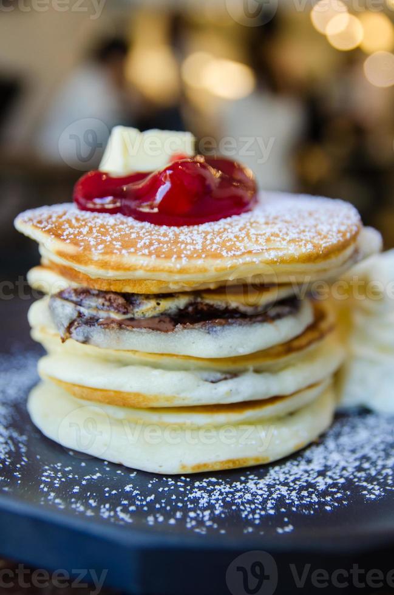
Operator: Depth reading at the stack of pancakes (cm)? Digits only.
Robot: 25.4
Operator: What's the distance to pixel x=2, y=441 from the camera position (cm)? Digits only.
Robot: 26.5
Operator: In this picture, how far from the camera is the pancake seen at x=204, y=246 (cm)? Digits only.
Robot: 24.3
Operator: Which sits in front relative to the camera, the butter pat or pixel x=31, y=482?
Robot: pixel x=31, y=482
